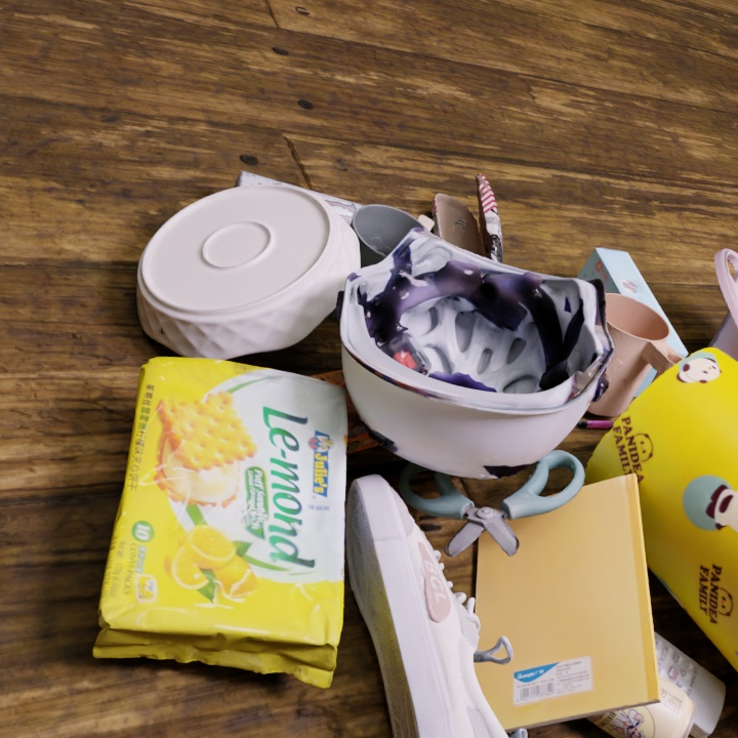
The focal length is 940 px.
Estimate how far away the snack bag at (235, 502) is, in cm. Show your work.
Edge pixels: (258, 366), (218, 666)
Actual size: about 21.8 cm
Size in pixels = sqrt((258 - 218)^2 + (666 - 366)^2) = 303 px
Distance = focal length * actual size / size in pixels = 940 * 21.8 / 303 = 67.6 cm
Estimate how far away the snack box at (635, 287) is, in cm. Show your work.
Edge pixels: (594, 248), (656, 374)
Actual size: about 16.0 cm
Size in pixels = sqrt((656 - 594)^2 + (374 - 248)^2) = 140 px
Distance = focal length * actual size / size in pixels = 940 * 16.0 / 140 = 107.4 cm
